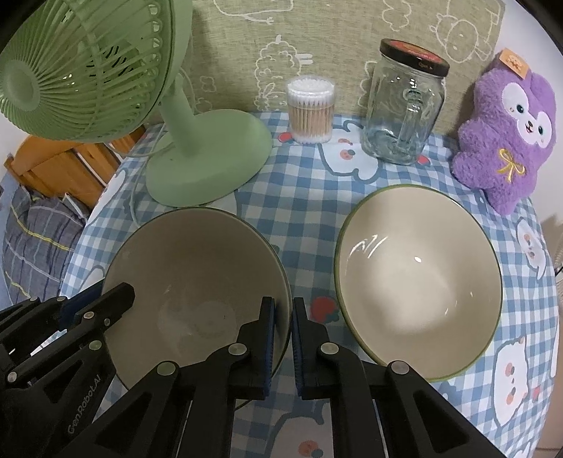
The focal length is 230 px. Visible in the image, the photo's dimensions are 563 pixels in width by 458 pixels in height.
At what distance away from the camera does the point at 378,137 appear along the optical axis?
0.733 ft

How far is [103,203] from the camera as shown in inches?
9.99

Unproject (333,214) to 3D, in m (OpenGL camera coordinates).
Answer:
(0.049, 0.014, -0.212)

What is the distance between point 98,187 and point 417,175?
0.79 meters

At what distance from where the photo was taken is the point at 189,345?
0.470 ft

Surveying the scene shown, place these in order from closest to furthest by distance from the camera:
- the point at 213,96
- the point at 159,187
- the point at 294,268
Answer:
the point at 294,268 < the point at 159,187 < the point at 213,96

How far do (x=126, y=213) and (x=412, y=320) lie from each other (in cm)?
32.2

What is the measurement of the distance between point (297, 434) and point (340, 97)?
0.38 metres

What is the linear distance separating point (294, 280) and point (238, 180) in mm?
121

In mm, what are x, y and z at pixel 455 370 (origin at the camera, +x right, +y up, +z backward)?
(98, -75, -80)

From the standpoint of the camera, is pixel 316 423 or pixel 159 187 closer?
pixel 316 423

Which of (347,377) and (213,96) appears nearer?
(347,377)

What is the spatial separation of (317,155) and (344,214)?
0.09 m

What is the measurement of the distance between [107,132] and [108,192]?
0.600 feet

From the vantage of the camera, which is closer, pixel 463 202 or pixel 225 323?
pixel 225 323

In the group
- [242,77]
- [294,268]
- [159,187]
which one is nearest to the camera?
[294,268]

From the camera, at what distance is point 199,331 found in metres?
0.15

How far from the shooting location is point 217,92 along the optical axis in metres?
0.29

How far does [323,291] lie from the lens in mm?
177

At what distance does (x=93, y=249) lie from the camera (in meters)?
0.22

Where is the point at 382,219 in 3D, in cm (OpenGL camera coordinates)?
(6.7, 0.7, -14.1)

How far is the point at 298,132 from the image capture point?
26.2 centimetres

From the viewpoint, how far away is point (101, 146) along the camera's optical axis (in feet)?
1.23
